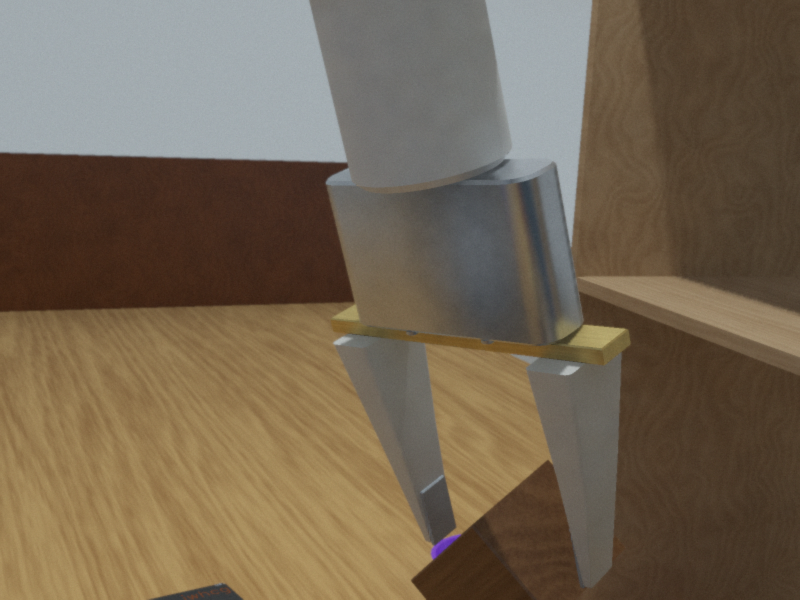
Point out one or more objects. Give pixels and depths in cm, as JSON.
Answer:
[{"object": "block", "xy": [511, 550], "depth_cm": 39.3}]

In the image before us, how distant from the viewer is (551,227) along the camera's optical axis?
346 millimetres

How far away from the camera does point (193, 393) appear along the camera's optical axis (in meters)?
1.21

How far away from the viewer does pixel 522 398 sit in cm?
126.1

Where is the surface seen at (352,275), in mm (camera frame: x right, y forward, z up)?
(-17, 402, 9)

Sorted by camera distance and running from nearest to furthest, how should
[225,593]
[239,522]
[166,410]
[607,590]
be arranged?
[607,590] → [225,593] → [239,522] → [166,410]

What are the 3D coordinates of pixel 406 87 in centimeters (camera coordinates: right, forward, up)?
(0.2, 33.6, 6.4)

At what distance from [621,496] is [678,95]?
226mm

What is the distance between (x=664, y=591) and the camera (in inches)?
25.77

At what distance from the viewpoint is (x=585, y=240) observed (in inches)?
23.34

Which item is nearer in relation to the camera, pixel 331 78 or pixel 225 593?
pixel 331 78

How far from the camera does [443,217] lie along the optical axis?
0.36m

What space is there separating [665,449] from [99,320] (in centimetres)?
107.2

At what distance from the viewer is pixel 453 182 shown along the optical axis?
34.9 cm

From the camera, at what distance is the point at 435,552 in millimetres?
767

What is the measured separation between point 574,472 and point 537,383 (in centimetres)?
3.5

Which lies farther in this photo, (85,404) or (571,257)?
(85,404)

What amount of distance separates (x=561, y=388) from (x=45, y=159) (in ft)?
4.38
